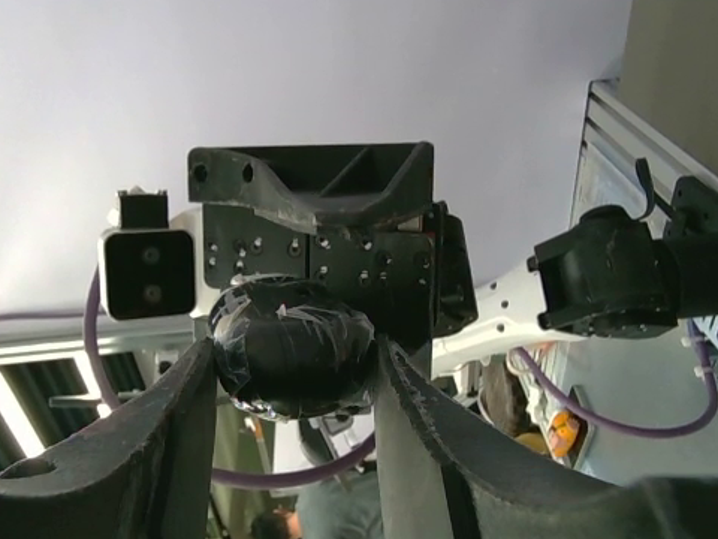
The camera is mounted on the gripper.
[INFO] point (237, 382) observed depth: 0.132 m
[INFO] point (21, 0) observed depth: 0.571 m
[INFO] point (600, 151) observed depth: 0.682 m
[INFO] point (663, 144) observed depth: 0.556 m
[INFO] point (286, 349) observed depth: 0.131 m
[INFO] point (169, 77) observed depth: 0.632 m
